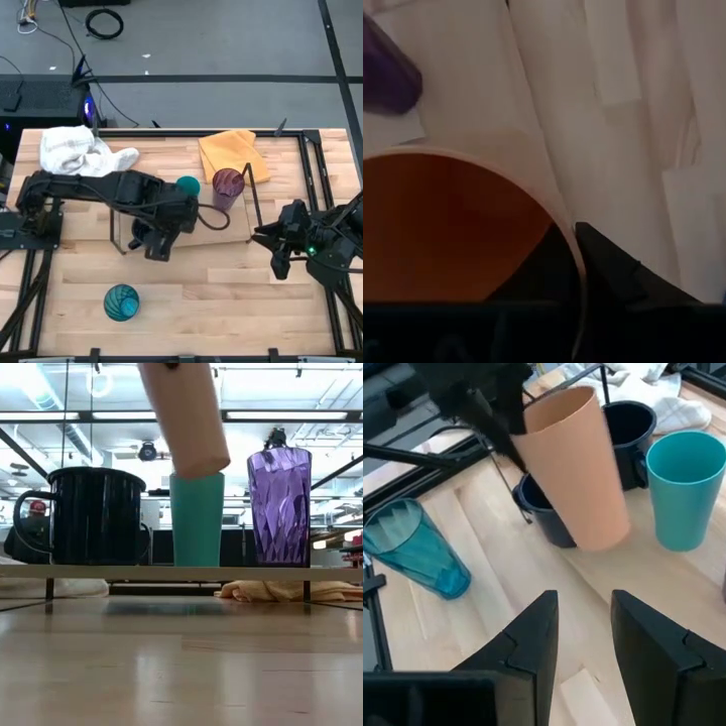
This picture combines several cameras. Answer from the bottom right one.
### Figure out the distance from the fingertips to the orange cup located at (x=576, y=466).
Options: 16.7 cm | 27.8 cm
16.7 cm

